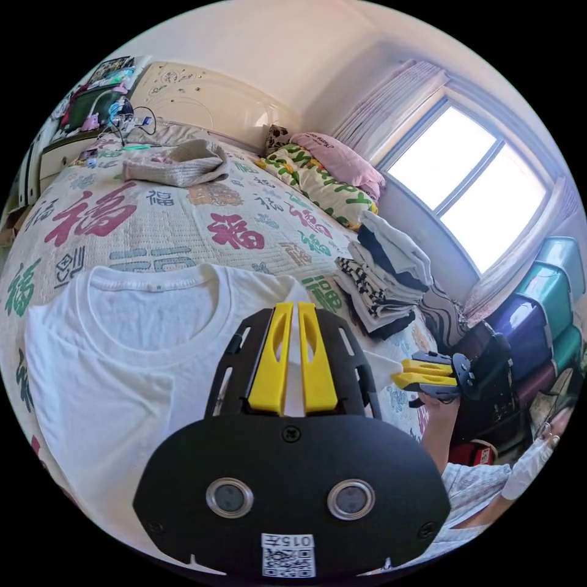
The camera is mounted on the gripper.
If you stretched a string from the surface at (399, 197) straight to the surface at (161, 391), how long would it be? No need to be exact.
Straight line: 1.64m.

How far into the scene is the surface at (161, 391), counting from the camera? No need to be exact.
That's 0.11m.

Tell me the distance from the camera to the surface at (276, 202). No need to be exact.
Maybe 0.54m.

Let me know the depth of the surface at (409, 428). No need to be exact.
Roughly 0.25m from the viewpoint.

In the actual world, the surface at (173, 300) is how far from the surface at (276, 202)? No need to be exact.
Roughly 0.51m.

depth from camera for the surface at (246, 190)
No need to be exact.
Somewhere near 0.48m.

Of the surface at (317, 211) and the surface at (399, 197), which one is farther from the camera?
The surface at (399, 197) is deeper.

